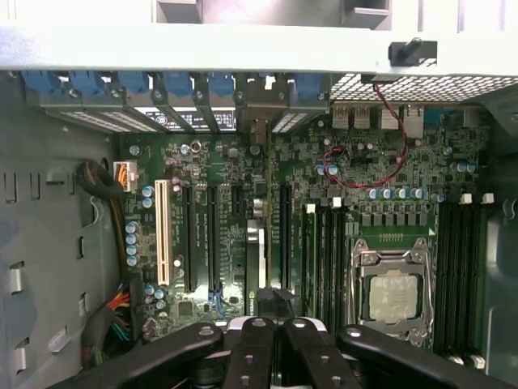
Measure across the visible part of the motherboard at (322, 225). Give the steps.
True size ≈ 27.4 cm
Opposite edges: (126, 222), (439, 228)
Apparent size = sqrt((439 - 126)^2 + (228 - 222)^2) = 313 px
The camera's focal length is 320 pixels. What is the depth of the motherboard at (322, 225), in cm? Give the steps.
Distance from the camera = focal length * true size / apparent size = 320 * 27.4 / 313 = 28.0 cm
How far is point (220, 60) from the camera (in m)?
0.117
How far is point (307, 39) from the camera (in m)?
0.118
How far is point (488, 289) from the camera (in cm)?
28.8
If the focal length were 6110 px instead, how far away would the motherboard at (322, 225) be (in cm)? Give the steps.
Distance from the camera = focal length * true size / apparent size = 6110 * 27.4 / 313 = 534.9 cm
